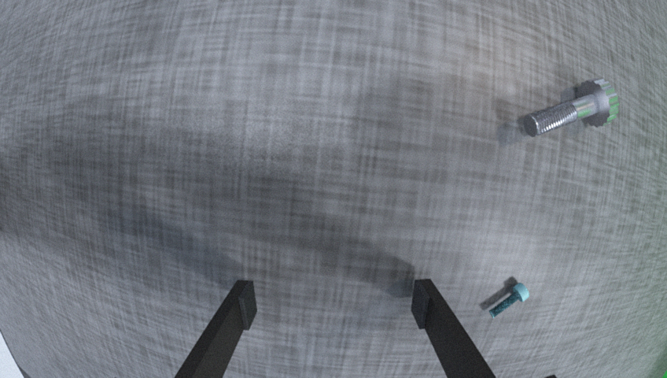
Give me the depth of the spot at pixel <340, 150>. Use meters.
Approx. 0.109 m
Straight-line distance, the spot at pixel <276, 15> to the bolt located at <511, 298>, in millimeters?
Approx. 171 mm
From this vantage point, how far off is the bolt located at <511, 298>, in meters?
Approx. 0.111 m
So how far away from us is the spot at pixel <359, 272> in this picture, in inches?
Approx. 4.6 in
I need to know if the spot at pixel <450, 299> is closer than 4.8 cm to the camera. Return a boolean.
False
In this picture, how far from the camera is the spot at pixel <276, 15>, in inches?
Approx. 4.0 in
